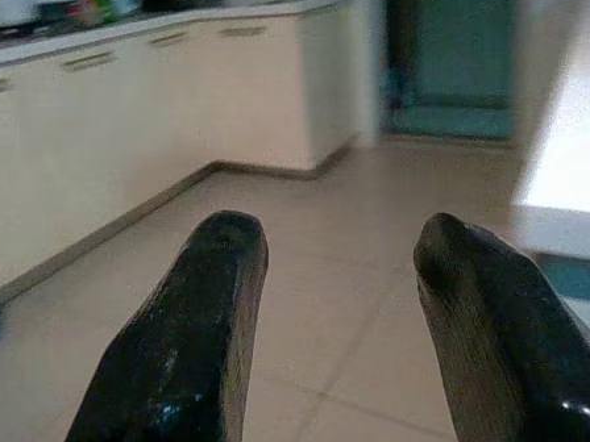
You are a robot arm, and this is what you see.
- How far would I have to move to get from the spot at (103, 371) to the spot at (520, 280) in a straight line?
(A) 0.06 m (B) 0.03 m
- (A) 0.06 m
- The spot at (452, 247) is how far from the camera?
(A) 0.02 m (B) 0.04 m (C) 0.09 m
- (C) 0.09 m
- Work out how far the spot at (196, 262) is from the spot at (572, 49).
(A) 0.79 m (B) 0.45 m (C) 0.14 m (D) 0.25 m
- (A) 0.79 m
- How far off is the spot at (541, 346) from the spot at (452, 247)?
(A) 0.01 m (B) 0.03 m
- (B) 0.03 m
- the spot at (572, 49) or the spot at (541, 346) nearer to camera
(A) the spot at (572, 49) (B) the spot at (541, 346)
- (B) the spot at (541, 346)
- How far away from the viewer does the spot at (520, 280) sit?
(A) 0.16 m (B) 0.07 m
- (B) 0.07 m
